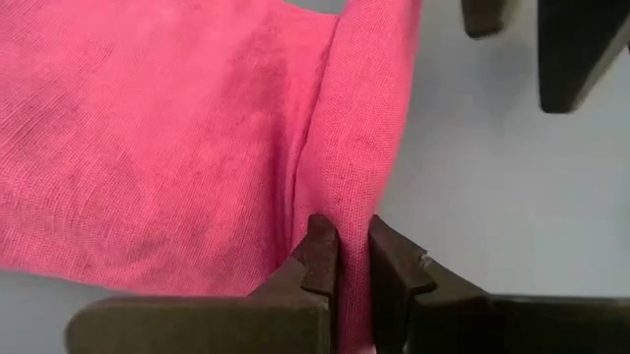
how far left-right is the raised roll at x=366, y=117 relative to the hand
Answer:
0.006 meters to the right
To aim straight at the raised roll at x=366, y=117, how far up or down in the tool frame should the gripper travel?
Answer:
0.039 meters up
How far must I push the gripper forward so the fingertips line up with the raised roll at x=366, y=117?
Answer:
0.008 meters
